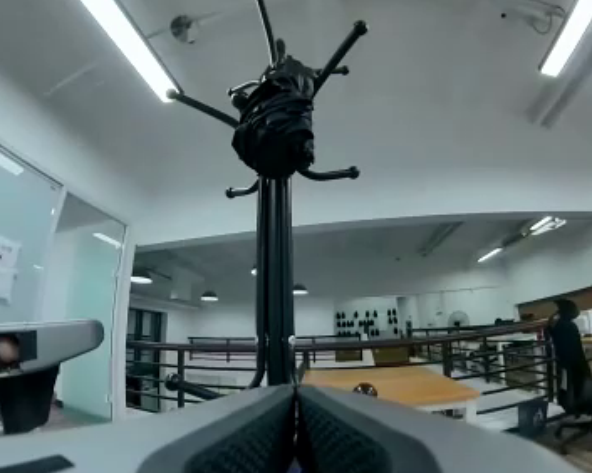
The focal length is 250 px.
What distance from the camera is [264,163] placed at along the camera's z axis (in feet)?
0.944

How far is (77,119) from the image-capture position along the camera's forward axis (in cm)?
211.9

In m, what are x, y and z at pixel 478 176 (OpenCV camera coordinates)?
(2.000, -0.683, 2.419)

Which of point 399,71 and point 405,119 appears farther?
point 405,119

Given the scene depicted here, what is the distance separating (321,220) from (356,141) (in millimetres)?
1078

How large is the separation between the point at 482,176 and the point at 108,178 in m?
4.208

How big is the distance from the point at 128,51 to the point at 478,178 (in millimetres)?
3379

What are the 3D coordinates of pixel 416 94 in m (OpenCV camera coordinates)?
(1.379, -1.650, 2.584)

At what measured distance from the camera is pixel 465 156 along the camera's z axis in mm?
2530

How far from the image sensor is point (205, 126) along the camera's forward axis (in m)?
2.916

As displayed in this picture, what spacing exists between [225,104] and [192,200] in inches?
49.08

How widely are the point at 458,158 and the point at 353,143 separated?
1221 mm

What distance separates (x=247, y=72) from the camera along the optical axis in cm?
253.7

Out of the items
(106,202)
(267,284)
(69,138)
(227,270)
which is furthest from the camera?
(227,270)

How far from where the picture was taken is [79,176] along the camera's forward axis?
2.143 metres

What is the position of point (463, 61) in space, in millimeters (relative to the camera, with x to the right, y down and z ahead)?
(1774, -1904, 2147)

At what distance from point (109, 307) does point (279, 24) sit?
137.54 inches

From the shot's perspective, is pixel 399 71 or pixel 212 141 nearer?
pixel 399 71

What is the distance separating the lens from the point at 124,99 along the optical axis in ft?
7.102

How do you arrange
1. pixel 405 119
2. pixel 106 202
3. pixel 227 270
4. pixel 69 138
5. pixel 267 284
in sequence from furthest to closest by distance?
1. pixel 227 270
2. pixel 405 119
3. pixel 106 202
4. pixel 69 138
5. pixel 267 284

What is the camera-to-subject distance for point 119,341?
8.065ft

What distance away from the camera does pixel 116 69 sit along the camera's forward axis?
1.849 metres
